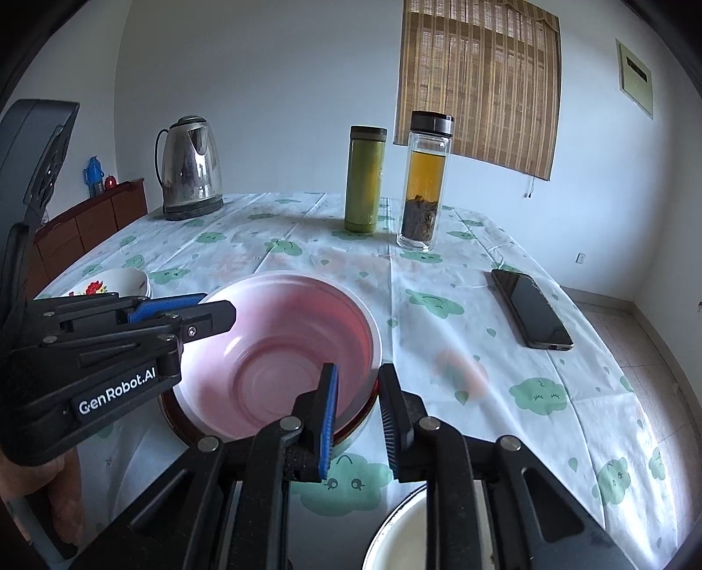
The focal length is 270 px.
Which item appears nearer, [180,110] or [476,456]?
[476,456]

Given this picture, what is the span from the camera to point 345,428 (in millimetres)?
111

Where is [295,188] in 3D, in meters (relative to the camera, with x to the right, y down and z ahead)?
(-0.395, -0.776, 1.697)

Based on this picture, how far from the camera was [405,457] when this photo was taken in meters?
0.069

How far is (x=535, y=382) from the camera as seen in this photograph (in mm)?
201

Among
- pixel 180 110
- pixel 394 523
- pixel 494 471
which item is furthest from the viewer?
pixel 180 110

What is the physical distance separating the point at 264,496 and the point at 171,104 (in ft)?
8.088

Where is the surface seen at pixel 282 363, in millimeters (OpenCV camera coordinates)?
(-49, 42, 179)

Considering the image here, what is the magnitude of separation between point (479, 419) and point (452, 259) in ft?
0.904

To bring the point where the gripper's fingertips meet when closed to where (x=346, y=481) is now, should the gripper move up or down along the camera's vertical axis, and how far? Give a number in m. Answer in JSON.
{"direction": "down", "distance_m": 0.072}

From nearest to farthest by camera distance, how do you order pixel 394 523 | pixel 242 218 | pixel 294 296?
pixel 394 523
pixel 294 296
pixel 242 218

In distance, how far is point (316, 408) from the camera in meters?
0.087

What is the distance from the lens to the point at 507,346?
9.55 inches

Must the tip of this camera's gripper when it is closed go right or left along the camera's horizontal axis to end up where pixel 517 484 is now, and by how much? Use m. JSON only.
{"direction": "right", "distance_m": 0.040}

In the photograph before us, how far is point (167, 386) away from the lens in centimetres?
8.0

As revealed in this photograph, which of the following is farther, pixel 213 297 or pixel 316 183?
pixel 316 183

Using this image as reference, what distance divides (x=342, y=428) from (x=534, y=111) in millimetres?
2142

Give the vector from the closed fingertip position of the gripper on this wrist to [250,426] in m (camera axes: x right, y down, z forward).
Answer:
(-0.062, 0.037, 0.009)

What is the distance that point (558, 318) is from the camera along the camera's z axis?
0.275 meters

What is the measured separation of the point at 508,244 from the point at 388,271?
1.060 feet

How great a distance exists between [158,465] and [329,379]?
14.4 cm

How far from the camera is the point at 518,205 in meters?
1.591

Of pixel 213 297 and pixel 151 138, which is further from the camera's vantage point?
pixel 151 138

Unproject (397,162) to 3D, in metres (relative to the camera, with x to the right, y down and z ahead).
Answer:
(0.284, -0.900, 1.564)

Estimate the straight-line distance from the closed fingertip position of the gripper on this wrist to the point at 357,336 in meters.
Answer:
0.034

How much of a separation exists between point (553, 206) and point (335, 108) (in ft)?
5.600

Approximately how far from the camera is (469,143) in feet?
4.709
